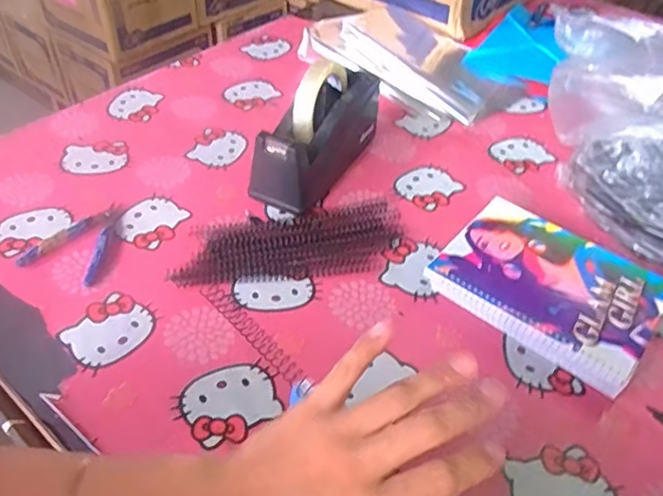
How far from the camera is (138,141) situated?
2.622ft

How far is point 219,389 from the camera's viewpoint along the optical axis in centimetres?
51.9

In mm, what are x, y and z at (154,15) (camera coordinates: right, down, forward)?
(-590, -777, 1974)

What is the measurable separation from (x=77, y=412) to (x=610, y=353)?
1.508ft

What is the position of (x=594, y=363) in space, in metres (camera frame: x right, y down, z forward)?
(0.227, 0.100, 0.511)

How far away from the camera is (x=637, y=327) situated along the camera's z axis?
1.774ft

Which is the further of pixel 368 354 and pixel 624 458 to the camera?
pixel 624 458

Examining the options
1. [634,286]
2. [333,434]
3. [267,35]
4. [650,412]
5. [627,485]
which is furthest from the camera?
[267,35]

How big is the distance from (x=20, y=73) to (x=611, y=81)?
2.414m

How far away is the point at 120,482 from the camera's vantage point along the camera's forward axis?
308mm

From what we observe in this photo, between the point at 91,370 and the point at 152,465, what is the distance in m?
0.249

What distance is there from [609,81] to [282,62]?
539 mm

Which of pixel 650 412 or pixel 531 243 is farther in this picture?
pixel 531 243

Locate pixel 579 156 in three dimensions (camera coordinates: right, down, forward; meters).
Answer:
(0.292, -0.108, 0.696)

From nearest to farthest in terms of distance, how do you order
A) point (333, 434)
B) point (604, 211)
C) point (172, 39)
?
point (333, 434)
point (604, 211)
point (172, 39)

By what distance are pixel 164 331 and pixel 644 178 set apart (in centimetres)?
51.8

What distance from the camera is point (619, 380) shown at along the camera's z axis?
0.501 meters

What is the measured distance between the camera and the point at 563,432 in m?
0.504

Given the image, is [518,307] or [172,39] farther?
[172,39]

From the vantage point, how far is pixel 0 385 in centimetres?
51.9

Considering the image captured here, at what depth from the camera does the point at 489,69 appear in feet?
3.240

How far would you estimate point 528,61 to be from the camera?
1025 millimetres

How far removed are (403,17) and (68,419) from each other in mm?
901
